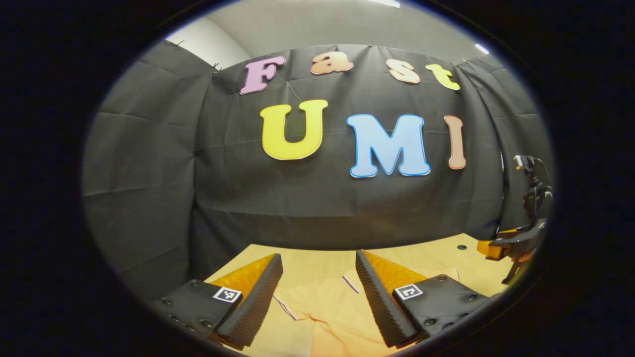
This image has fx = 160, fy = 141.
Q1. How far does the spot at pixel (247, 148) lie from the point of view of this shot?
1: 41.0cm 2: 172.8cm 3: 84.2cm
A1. 3: 84.2cm

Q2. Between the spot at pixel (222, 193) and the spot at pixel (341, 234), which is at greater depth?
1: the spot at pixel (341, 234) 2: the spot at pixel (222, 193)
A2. 2: the spot at pixel (222, 193)

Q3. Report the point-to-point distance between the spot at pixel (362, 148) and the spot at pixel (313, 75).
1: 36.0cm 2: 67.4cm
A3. 2: 67.4cm

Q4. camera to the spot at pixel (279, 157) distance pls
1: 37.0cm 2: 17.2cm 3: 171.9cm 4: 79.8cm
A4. 4: 79.8cm

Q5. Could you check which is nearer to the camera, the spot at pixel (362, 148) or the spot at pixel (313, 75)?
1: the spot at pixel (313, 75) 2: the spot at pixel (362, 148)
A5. 2: the spot at pixel (362, 148)

